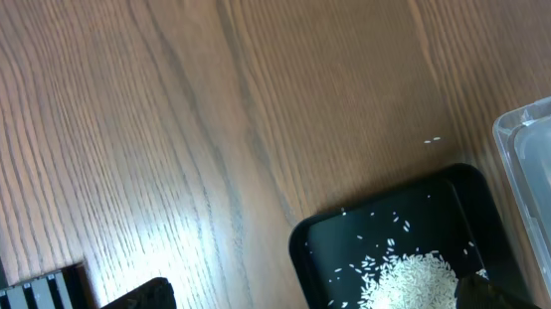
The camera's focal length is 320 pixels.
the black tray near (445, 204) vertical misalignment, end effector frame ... 91 mm down
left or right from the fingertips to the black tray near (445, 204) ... Right
